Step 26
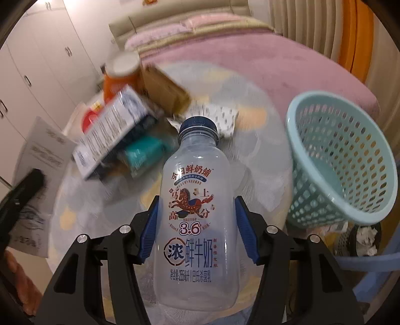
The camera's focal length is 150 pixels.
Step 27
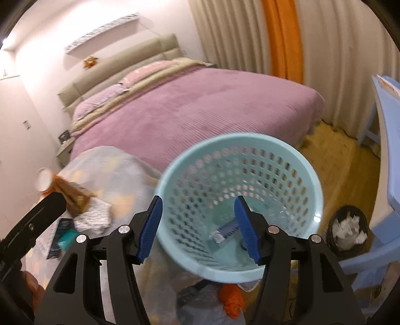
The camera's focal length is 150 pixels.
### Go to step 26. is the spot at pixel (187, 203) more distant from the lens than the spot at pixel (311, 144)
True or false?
False

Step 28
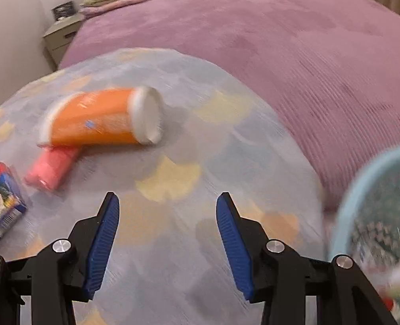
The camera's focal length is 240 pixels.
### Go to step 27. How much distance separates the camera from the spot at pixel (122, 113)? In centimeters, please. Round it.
119 cm

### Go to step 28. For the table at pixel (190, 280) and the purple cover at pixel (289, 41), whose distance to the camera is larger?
The purple cover

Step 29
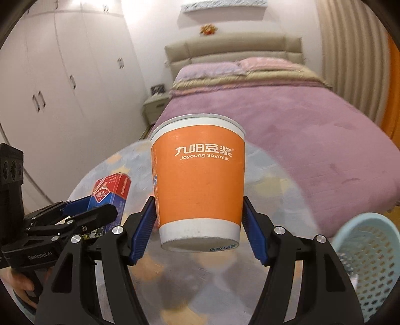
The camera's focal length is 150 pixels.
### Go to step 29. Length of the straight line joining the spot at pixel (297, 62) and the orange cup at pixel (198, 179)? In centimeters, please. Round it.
235 cm

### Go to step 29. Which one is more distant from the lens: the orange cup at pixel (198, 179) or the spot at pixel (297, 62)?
The spot at pixel (297, 62)

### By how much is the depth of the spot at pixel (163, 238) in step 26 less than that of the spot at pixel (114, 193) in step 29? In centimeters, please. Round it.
6 cm

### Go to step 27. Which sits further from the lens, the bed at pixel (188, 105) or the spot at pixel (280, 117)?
The bed at pixel (188, 105)

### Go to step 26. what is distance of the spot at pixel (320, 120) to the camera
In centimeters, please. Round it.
26 cm

